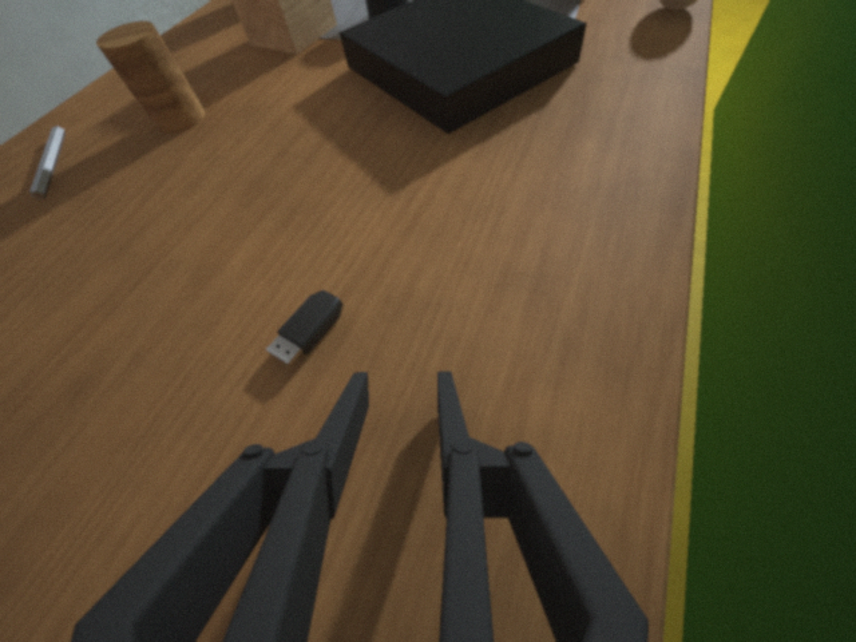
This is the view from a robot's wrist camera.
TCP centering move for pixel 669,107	right by 17 cm; up by 14 cm
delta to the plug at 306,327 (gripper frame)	left by 4 cm; up by 2 cm; forward by 3 cm
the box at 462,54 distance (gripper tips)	23 cm
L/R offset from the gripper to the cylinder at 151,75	left by 18 cm
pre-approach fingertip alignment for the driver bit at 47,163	left by 26 cm; up by 11 cm
